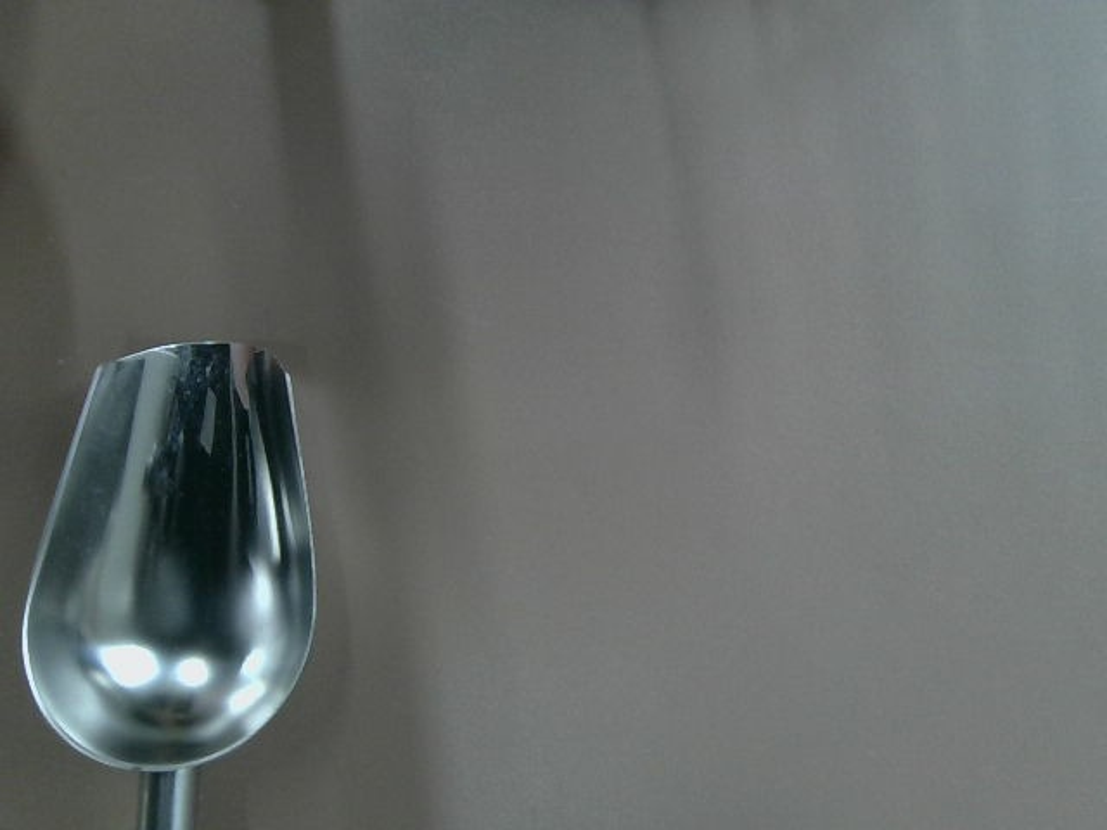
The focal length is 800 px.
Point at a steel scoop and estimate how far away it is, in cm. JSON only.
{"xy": [173, 554], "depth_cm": 26.5}
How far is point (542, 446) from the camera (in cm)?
31.1
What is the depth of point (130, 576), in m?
0.26
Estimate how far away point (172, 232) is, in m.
0.31
